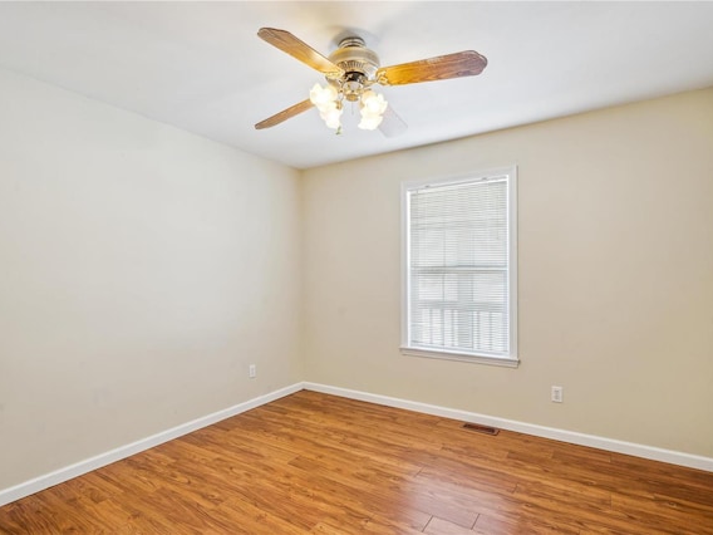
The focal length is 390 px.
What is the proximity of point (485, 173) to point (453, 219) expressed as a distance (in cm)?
47

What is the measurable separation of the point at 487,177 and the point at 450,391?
1936 millimetres

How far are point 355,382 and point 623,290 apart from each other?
8.37ft

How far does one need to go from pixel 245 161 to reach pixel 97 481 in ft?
9.33

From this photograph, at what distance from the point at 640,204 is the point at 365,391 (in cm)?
288

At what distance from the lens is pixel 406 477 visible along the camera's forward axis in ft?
8.38

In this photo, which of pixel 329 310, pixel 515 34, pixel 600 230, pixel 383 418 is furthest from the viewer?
pixel 329 310

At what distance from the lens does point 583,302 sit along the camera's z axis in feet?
9.97

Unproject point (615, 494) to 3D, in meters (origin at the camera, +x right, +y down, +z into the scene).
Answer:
(1.53, 1.33, 2.36)

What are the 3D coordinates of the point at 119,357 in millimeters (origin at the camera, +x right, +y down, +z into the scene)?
(-1720, 652, 2828)

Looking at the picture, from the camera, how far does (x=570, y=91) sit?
2.65 meters

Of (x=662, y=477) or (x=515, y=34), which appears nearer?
(x=515, y=34)

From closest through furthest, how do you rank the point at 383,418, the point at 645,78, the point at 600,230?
the point at 645,78
the point at 600,230
the point at 383,418

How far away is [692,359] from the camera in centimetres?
269

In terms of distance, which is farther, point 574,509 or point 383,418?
point 383,418

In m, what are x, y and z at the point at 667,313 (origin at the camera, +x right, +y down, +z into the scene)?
(2.13, 0.31, 2.76)

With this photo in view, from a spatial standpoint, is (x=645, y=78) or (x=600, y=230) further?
(x=600, y=230)

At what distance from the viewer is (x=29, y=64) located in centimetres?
224

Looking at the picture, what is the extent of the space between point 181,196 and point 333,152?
59.1 inches

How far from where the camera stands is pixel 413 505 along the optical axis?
226 cm

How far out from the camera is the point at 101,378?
2710 mm

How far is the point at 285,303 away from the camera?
4.35m

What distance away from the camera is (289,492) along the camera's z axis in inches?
93.8
